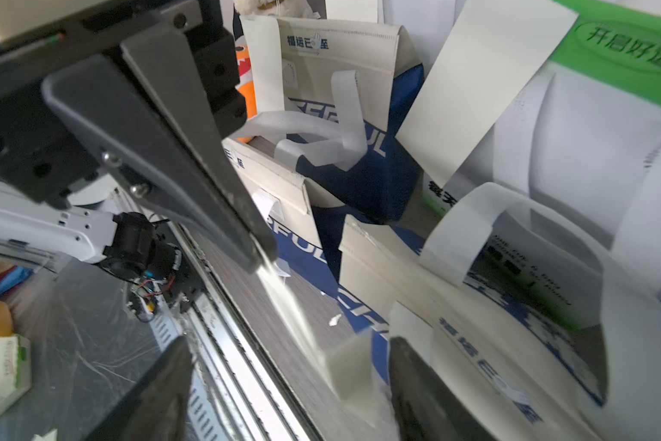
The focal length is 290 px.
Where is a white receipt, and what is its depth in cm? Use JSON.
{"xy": [512, 26], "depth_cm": 19.0}
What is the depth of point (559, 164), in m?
0.19
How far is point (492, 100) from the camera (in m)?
0.21
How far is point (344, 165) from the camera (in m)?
0.34
